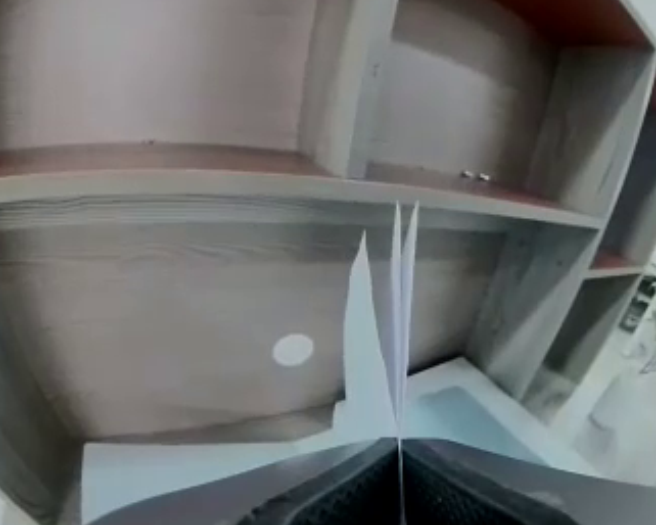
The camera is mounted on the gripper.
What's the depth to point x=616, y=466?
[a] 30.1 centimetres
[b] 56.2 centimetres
a
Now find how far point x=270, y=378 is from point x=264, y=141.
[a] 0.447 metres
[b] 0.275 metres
b
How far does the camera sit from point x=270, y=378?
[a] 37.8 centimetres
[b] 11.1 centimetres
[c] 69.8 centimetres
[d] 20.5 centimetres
a
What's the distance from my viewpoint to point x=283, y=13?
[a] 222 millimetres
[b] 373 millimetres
a
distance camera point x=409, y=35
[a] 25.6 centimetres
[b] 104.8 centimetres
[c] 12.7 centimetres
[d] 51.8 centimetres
a
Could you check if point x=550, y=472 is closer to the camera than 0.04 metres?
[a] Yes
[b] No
b
